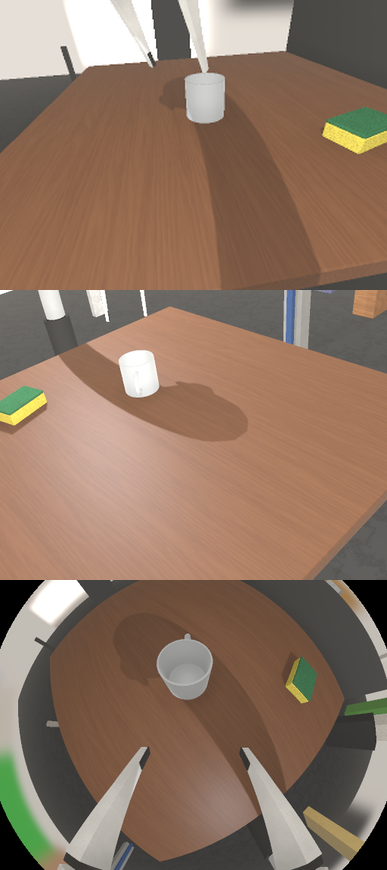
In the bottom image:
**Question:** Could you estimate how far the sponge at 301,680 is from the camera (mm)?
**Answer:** Maybe 222 millimetres.

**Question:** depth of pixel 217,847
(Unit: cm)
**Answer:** It's about 112.2 centimetres away.

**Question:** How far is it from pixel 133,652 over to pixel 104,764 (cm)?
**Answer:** Just about 28.7 centimetres.

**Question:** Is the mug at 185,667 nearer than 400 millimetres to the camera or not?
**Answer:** Yes.

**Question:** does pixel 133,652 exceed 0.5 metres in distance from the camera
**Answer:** No.

